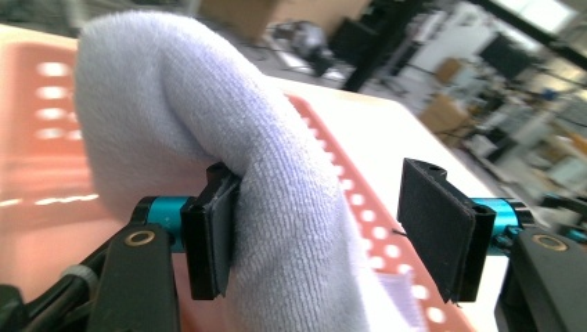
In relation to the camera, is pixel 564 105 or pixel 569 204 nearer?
pixel 569 204

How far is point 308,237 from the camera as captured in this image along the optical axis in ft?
0.239

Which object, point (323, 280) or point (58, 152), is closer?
point (323, 280)

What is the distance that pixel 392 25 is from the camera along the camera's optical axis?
1.422 meters

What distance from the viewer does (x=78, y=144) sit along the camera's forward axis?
0.681 ft

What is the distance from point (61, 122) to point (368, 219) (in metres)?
0.222

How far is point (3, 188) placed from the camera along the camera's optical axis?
0.177 meters

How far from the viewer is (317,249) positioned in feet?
0.238

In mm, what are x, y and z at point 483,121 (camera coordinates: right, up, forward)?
(2168, 513, 3404)

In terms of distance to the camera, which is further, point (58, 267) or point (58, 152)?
point (58, 152)

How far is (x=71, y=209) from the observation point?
0.627 feet

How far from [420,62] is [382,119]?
4.310 meters

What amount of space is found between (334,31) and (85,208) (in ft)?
10.970

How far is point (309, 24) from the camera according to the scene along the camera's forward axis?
8.418 feet

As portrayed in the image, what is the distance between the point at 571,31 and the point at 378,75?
246.5 centimetres

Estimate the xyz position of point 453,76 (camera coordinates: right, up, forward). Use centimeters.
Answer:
(227.7, 127.5, 426.2)

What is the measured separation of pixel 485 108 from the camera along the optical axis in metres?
3.264

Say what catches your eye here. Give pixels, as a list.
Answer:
- towel (208, 125)
